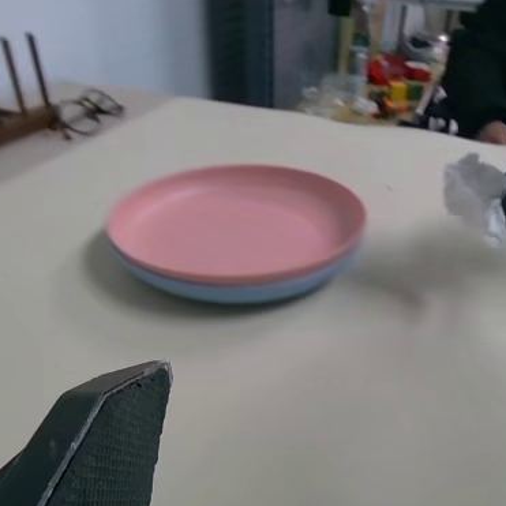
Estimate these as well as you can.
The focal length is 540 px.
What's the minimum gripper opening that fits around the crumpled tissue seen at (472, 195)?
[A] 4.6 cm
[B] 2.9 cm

A

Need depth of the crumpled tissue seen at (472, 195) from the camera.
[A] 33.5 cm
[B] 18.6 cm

A

